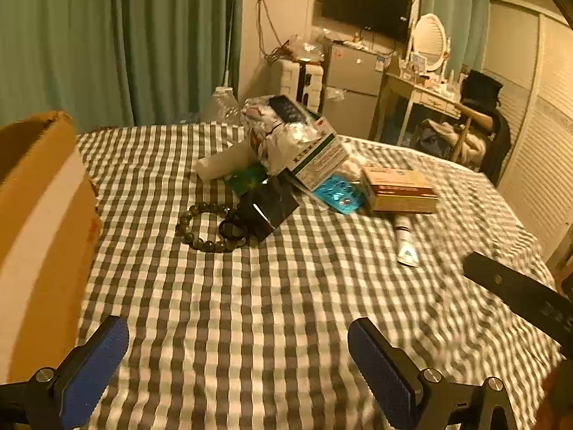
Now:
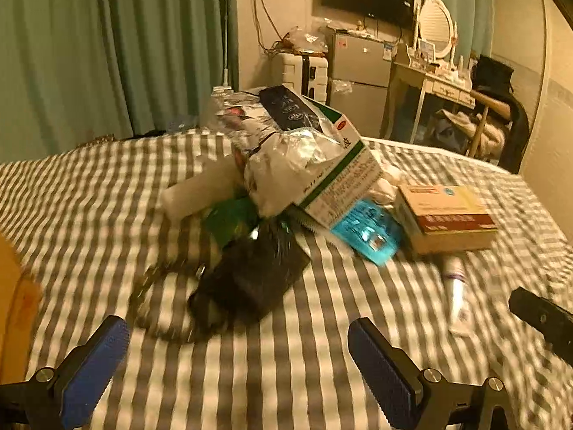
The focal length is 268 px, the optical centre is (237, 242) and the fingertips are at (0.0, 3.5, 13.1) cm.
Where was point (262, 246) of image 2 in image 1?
[270, 190]
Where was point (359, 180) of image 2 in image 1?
[332, 159]
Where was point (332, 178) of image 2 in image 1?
[313, 155]
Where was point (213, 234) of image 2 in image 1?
[233, 189]
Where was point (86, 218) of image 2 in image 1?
[135, 176]
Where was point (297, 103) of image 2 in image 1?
[294, 108]
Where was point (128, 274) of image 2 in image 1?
[174, 211]
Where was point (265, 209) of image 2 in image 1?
[271, 170]
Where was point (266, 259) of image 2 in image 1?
[273, 197]
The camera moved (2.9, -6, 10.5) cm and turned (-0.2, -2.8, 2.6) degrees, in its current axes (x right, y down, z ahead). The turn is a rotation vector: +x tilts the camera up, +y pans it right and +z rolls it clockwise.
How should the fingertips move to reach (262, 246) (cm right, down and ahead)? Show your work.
In image 1: (270, 190)
Lens distortion: small
Corrected for the turn = (270, 190) rotated by (0.2, 2.8, -2.6) degrees = (281, 187)
Shift in y = 187 - 246 = -59 px
Pixels from centre = 187 - 242 = -55 px
Depth = (focal length × move down - pixels from centre × move ahead) / shift = (268 × (-6) - (-55) × 10.5) / (-59) = (-1608 - (-577.5)) / (-59) = -1030.5 / (-59) = 17.5 cm
Right of the camera = (x - centre x) × depth / focal length = (262 - 237) × 17.5 / 268 = 1.6 cm
Down from the camera = (y - centre y) × depth / focal length = (246 - 242) × 17.5 / 268 = 0.3 cm
From the fingertips = (right, down, depth) - fingertips = (1.6, 0.3, 17.5) - (0.0, 3.5, 13.1) = (1.6, -3.2, 4.4) cm
Between the fingers? no
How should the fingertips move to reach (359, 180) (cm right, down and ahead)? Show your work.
In image 1: (332, 159)
Lens distortion: too large to triangulate
Estimated depth ≈ 19.7 cm
Right of the camera ≈ 9.9 cm
Down from the camera ≈ -5.0 cm
From the fingertips = (right, down, depth) - fingertips = (9.9, -5.0, 19.7) - (0.0, 3.5, 13.1) = (9.9, -8.5, 6.6) cm
Between the fingers? no
